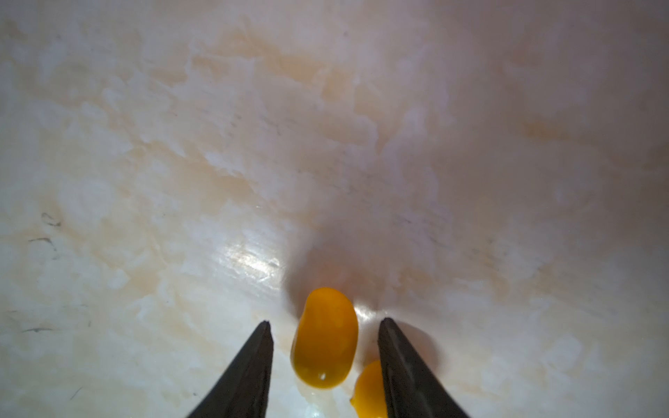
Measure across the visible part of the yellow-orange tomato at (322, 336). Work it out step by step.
Real size: about 2.4 cm
Edge pixels: (297, 330), (356, 346)
Size in pixels = sqrt((356 - 297)^2 + (346 - 330)^2) = 61 px
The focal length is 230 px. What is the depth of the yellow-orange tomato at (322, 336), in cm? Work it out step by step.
Distance from the camera = focal length * real size / size in pixels = 230 * 2.4 / 61 = 9.0 cm
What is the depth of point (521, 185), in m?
0.093
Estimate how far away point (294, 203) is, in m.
0.100
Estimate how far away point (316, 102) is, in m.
0.092
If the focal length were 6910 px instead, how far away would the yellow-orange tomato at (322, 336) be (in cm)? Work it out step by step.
Distance from the camera = focal length * real size / size in pixels = 6910 * 2.4 / 61 = 271.9 cm
